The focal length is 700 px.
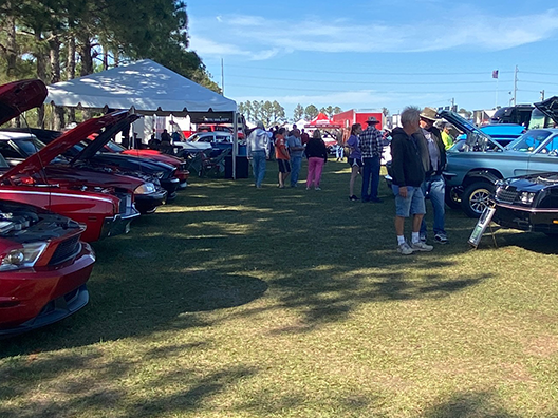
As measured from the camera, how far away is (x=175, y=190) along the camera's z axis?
13467 mm

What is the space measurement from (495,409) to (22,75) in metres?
27.3

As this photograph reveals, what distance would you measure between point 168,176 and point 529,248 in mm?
6788

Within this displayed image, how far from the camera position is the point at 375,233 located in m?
9.30

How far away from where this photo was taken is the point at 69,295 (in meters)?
4.81

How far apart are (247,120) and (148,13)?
5948mm

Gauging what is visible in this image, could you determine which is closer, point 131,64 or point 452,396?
point 452,396

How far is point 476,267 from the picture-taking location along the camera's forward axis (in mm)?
7037

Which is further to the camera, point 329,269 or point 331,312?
point 329,269

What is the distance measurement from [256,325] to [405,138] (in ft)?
11.1

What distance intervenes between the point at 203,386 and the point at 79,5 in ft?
41.9

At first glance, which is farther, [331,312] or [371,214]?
[371,214]

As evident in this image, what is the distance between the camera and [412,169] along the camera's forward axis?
299 inches

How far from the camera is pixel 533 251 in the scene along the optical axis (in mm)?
7818

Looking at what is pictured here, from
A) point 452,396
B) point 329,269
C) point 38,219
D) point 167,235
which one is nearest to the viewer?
point 452,396

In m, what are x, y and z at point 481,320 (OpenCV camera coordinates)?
(1.53, 0.84, 5.13)

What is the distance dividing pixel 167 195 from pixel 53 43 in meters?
12.0

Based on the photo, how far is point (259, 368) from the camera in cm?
423

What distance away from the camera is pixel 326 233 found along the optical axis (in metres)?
9.32

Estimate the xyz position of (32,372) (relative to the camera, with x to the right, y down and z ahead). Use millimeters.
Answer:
(-1410, 950, 4238)

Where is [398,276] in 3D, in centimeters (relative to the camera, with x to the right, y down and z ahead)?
(119, 65, 672)

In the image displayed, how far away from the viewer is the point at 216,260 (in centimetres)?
760

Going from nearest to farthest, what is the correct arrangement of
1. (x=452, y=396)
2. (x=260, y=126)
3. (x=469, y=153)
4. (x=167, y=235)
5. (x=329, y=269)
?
(x=452, y=396) < (x=329, y=269) < (x=167, y=235) < (x=469, y=153) < (x=260, y=126)
